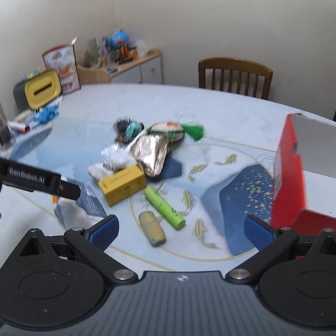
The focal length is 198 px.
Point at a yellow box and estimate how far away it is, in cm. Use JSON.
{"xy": [122, 183], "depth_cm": 28.5}
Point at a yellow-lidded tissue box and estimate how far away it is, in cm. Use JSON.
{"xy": [40, 89], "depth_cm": 60.1}
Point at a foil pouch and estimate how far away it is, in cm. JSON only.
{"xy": [150, 154], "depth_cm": 34.0}
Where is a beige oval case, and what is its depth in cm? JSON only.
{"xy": [152, 228], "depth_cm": 24.5}
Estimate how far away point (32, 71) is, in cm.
65.4
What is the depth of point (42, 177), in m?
0.151
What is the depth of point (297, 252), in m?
0.077
